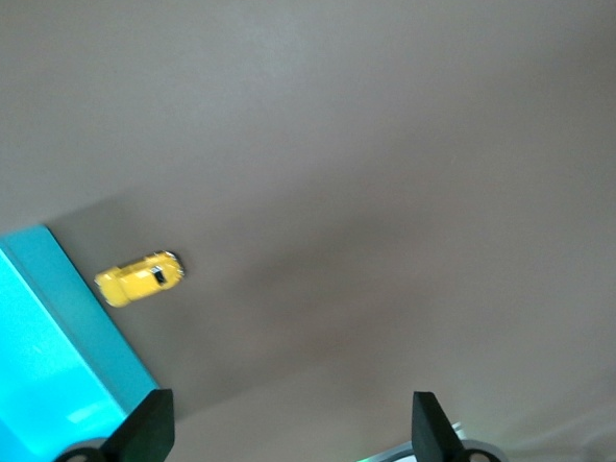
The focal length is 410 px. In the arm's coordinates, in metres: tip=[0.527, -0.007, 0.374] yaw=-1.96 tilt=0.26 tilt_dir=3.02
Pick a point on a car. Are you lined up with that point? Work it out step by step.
Car: pixel (137, 280)
Where the gripper would land: (291, 198)
Gap right in the image ≈ -0.196 m
Gap up in the image ≈ -0.090 m
Image right, in the arm's axes = (cos(yaw), sin(yaw)) = (cos(-1.96), sin(-1.96)) = (-0.379, -0.925)
Image up, in the arm's axes = (-sin(yaw), cos(yaw)) = (0.925, -0.379)
Move = gap right · image right + gap up · image up = -0.196 · (-0.379, -0.925) + (-0.090) · (0.925, -0.379) = (-0.009, 0.215) m
Target = tip + move = (0.527, -0.007) + (-0.009, 0.215) = (0.518, 0.208) m
Distance to move = √((-0.009)² + 0.215²) = 0.215 m
Lined up (within 0.02 m)? 0.215 ≥ 0.02, so no
